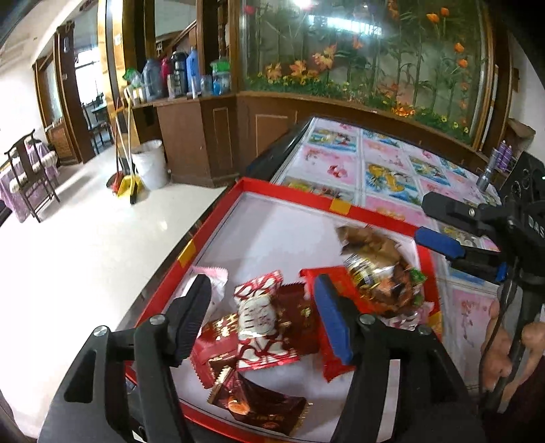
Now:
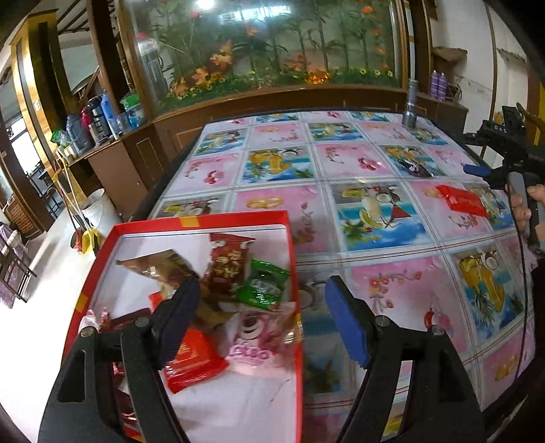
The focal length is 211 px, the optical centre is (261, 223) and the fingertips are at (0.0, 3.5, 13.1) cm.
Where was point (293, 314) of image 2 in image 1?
[431, 312]
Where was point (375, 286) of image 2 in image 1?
[464, 307]
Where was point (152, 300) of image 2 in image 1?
[308, 276]
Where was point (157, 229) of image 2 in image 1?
[295, 201]
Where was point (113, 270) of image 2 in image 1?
[232, 227]
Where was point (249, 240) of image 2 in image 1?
[397, 243]
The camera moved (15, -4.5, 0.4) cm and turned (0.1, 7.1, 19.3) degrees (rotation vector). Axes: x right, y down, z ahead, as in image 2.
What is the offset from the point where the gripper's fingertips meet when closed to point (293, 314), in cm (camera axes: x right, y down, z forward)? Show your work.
Match in image 1: (431, 312)
Lens distortion: too large to triangulate
Estimated depth ~ 16.3 cm
Right of the camera ~ 2.6 cm
Down from the camera ~ 7.6 cm
From the fingertips = (right, down, depth) - fingertips = (2.6, 7.6, 16.3) - (0.0, 3.5, 13.1) = (2.6, 4.1, 3.2) cm
Would closing now pinch that exact spot? no
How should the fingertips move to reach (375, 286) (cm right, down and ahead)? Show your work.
Match in image 1: (464, 307)
Lens distortion: too large to triangulate
Estimated depth ~ 18.8 cm
Right of the camera ~ 11.8 cm
Down from the camera ~ 6.6 cm
From the fingertips = (right, down, depth) - fingertips = (11.8, 6.6, 18.8) - (0.0, 3.5, 13.1) = (11.8, 3.1, 5.7) cm
Would closing now pinch that exact spot? no
